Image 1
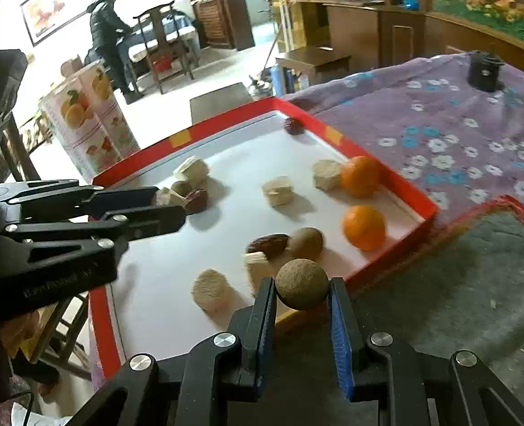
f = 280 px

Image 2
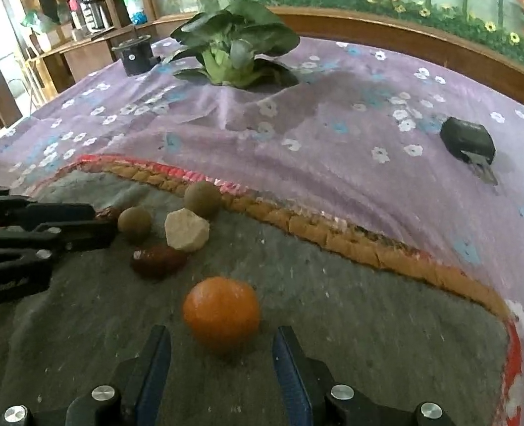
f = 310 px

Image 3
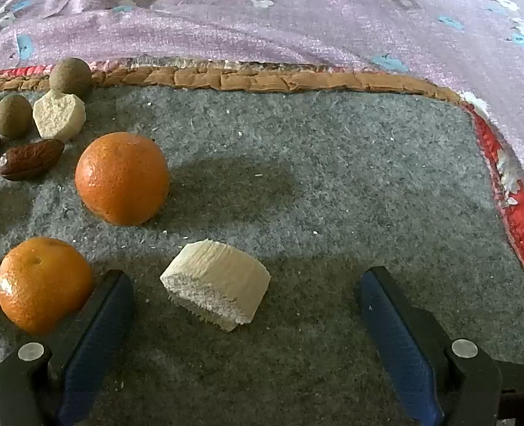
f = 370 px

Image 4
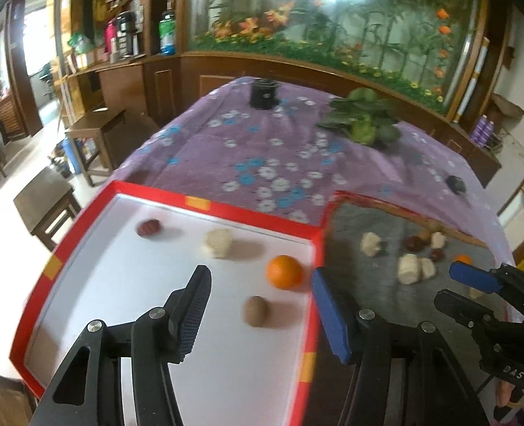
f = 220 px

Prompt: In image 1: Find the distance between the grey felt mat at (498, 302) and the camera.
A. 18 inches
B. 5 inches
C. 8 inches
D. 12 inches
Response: B

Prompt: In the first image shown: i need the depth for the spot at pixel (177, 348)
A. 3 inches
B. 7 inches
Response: B

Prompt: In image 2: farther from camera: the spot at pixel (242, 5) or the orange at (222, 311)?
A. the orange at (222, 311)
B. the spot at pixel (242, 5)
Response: B

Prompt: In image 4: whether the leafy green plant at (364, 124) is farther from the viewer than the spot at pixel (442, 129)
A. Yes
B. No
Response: B

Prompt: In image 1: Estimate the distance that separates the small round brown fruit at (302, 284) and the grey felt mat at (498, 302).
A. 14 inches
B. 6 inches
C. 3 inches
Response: B

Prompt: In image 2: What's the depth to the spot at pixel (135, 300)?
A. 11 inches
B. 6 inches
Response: B

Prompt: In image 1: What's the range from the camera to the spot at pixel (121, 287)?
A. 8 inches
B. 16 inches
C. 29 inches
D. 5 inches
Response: A

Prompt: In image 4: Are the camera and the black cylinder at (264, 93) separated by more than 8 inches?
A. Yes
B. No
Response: A

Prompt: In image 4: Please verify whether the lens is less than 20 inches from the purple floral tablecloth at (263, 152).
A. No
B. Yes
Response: B

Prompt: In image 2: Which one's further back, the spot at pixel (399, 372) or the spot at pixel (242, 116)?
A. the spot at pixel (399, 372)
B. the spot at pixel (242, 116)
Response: B

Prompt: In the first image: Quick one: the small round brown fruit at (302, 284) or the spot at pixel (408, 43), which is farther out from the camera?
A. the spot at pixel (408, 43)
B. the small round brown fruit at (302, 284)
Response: A

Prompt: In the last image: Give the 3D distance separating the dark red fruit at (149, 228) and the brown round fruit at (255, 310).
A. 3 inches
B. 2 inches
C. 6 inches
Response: C

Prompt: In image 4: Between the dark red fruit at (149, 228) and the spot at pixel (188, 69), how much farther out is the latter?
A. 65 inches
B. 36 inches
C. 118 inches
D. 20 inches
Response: B

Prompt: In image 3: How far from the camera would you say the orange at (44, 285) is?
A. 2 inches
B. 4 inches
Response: B

